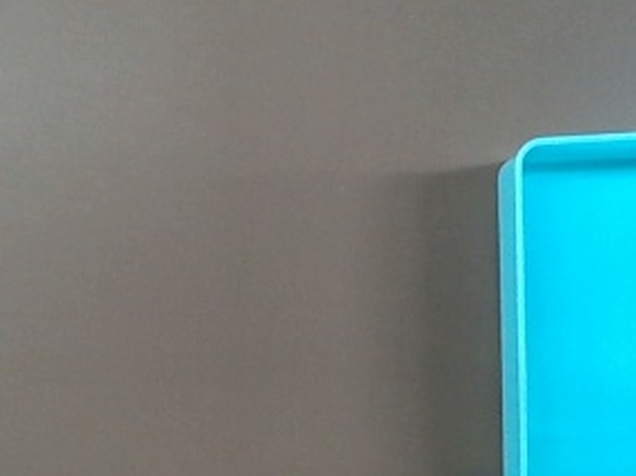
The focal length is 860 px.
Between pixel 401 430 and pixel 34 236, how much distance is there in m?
0.285

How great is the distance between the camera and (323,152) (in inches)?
22.85

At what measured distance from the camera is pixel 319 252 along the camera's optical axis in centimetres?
58.4

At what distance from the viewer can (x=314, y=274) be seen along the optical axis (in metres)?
0.585

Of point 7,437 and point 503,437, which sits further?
point 7,437

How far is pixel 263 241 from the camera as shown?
1.917 feet

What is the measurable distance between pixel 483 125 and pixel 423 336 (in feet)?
0.480

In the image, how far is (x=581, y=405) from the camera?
588mm

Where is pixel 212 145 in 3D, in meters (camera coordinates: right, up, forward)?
(-0.071, 0.061, 0.581)

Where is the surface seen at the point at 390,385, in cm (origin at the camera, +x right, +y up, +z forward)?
(4.9, -10.2, 58.9)

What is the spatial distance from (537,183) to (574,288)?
7.5 cm

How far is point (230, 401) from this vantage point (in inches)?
23.27

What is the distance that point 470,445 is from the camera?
59.1cm

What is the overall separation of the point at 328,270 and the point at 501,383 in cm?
14.2

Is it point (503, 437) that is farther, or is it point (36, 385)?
point (36, 385)

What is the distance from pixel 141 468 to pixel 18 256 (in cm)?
17.0

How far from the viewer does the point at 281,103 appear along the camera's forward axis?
1.899 feet

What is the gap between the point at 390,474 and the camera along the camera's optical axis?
59.3cm

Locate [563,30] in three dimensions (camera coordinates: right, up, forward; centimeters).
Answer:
(15.9, 13.4, 57.4)

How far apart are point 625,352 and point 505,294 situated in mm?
99
